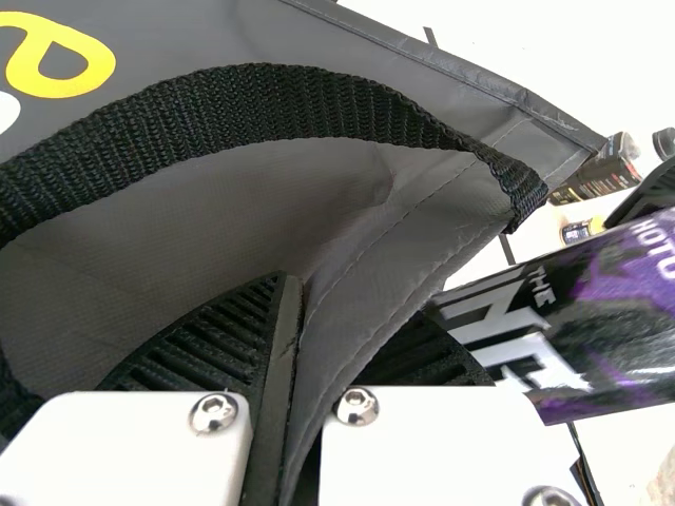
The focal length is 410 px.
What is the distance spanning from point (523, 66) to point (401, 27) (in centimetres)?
26.3

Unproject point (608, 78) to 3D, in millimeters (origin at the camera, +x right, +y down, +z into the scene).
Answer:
(438, -272, 659)

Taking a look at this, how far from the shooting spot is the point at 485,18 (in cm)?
58.5

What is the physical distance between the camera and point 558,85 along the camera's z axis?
0.71 metres

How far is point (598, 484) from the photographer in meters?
0.51

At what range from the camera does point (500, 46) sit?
0.64 meters

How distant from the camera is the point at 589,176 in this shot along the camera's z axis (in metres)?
0.55

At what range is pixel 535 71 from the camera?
0.68 m

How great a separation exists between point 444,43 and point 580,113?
30.8 centimetres

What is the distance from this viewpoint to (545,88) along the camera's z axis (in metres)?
0.69

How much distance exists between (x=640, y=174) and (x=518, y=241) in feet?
0.55

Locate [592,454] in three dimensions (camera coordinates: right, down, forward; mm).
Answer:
(325, 266, 520)

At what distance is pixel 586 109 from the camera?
0.69 metres

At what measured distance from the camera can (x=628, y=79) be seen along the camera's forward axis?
0.64m

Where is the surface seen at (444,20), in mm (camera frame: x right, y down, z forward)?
(145, -306, 553)

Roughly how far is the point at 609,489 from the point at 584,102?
585mm
